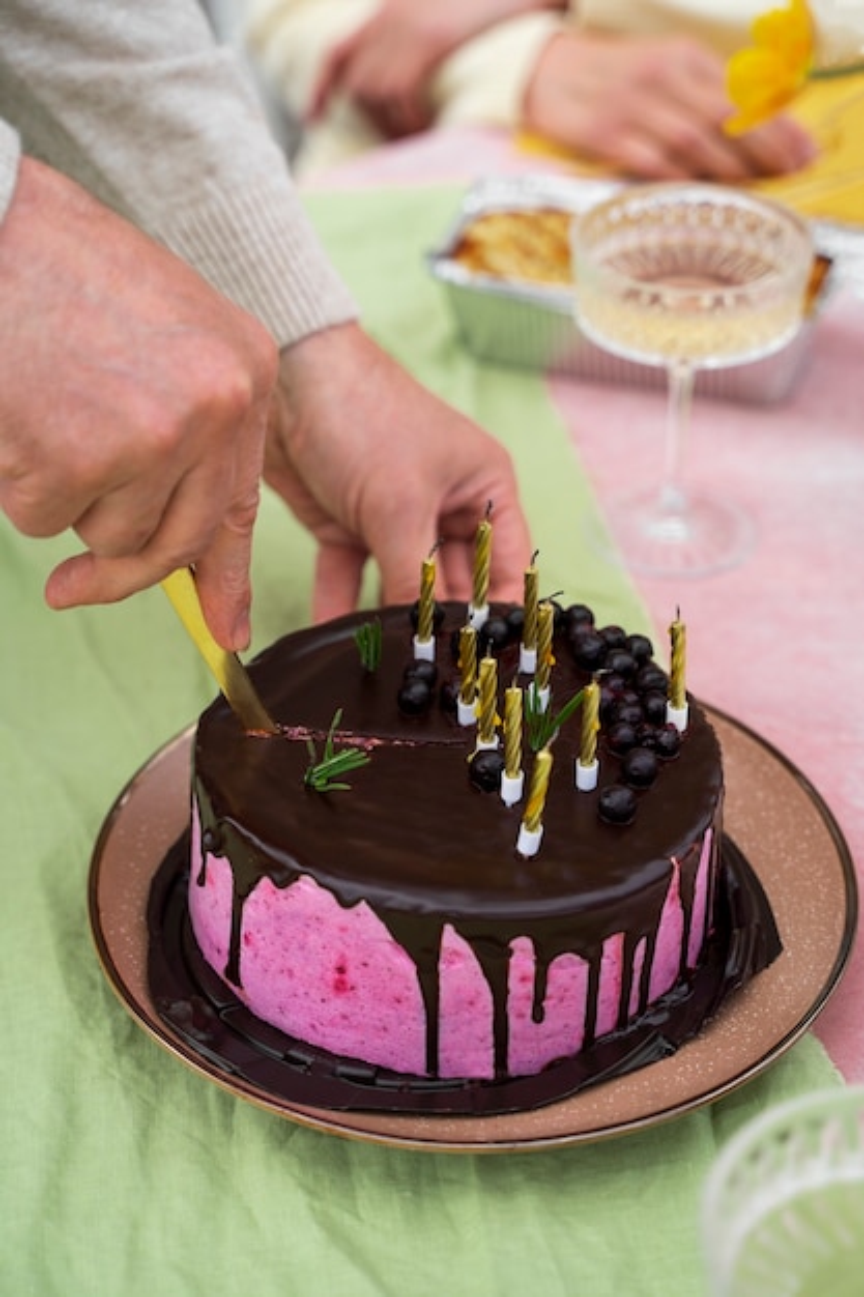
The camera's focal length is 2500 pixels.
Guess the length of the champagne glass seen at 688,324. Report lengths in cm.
Probably 17.6 centimetres.

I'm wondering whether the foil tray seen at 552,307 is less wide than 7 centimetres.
no

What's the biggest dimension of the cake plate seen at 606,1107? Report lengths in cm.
Roughly 25.3 centimetres.

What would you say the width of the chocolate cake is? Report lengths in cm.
roughly 19.2 centimetres

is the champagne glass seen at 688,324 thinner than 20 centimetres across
yes

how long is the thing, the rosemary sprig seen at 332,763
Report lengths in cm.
close to 2.9 centimetres

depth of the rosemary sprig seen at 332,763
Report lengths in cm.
The depth is 83.0 centimetres.

